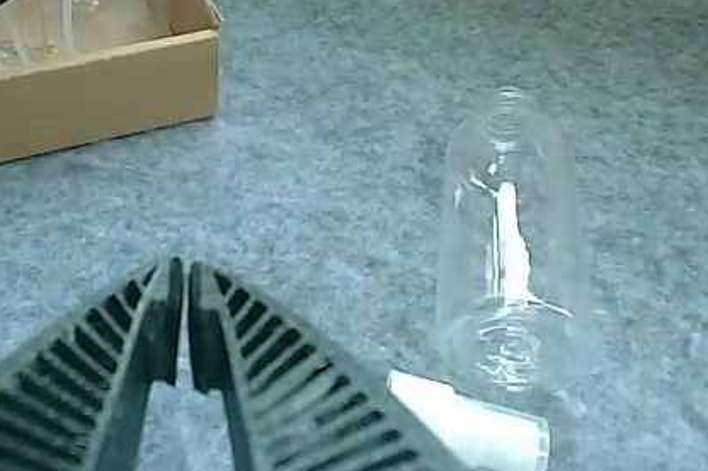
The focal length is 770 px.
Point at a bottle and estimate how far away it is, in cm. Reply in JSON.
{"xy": [514, 332], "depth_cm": 23.1}
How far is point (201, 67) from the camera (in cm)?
28.4
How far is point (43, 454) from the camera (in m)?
0.08
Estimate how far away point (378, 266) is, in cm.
25.0
